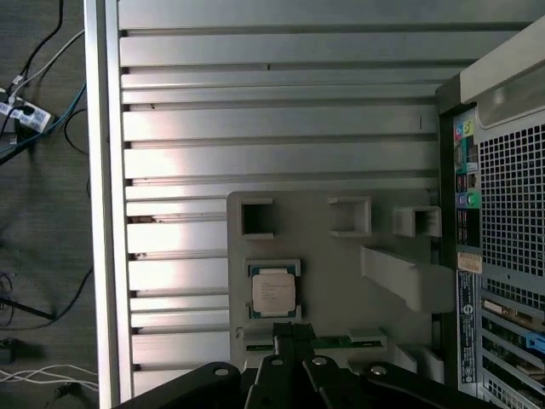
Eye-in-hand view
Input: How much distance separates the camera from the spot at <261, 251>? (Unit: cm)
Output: 35.3 centimetres.
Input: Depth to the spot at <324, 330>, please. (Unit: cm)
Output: 35.6 centimetres.
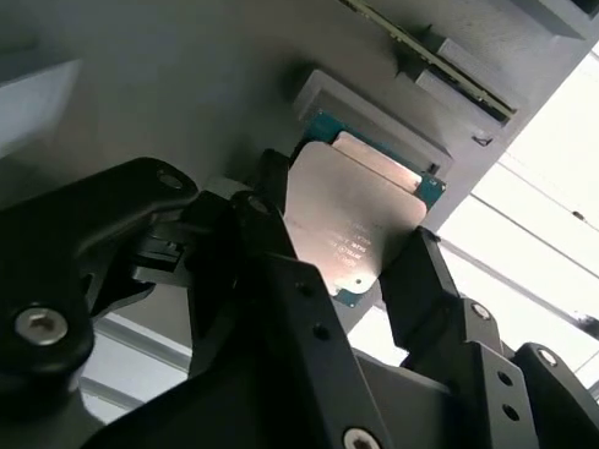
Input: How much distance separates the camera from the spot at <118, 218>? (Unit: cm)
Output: 8.9 centimetres.
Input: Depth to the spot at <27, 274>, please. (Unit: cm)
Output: 6.9 centimetres.
